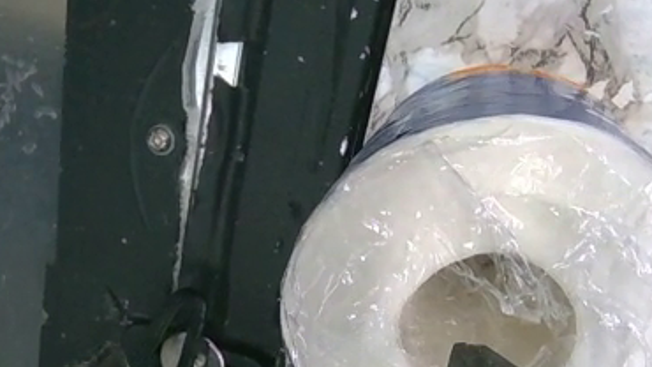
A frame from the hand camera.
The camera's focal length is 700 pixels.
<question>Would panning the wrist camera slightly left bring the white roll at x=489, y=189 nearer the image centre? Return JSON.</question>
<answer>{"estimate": "no"}</answer>
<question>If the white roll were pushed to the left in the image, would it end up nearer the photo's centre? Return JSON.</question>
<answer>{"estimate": "yes"}</answer>
